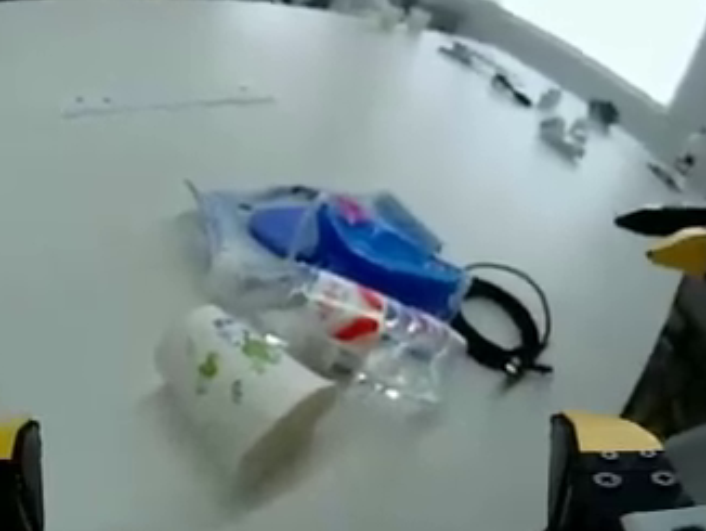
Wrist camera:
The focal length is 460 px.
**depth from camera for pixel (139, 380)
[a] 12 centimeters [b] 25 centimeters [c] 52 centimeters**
[b] 25 centimeters

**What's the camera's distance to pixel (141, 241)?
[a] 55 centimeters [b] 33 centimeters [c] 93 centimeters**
[b] 33 centimeters

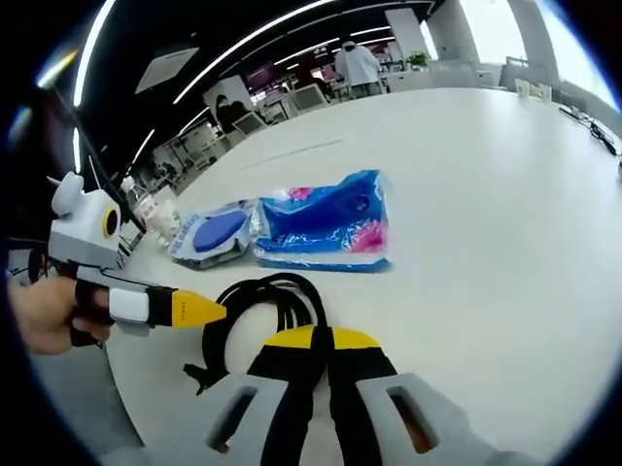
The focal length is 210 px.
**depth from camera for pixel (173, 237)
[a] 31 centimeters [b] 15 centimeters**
[a] 31 centimeters

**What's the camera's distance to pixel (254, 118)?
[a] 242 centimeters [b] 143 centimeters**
[a] 242 centimeters

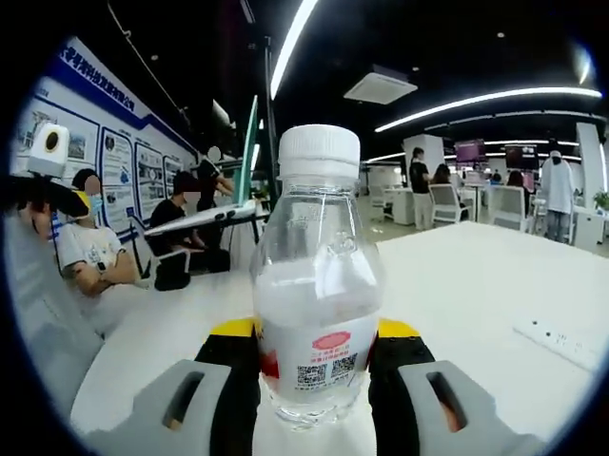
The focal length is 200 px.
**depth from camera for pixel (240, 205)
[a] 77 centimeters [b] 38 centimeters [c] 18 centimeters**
[b] 38 centimeters

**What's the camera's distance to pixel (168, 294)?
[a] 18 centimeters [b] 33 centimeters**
[b] 33 centimeters

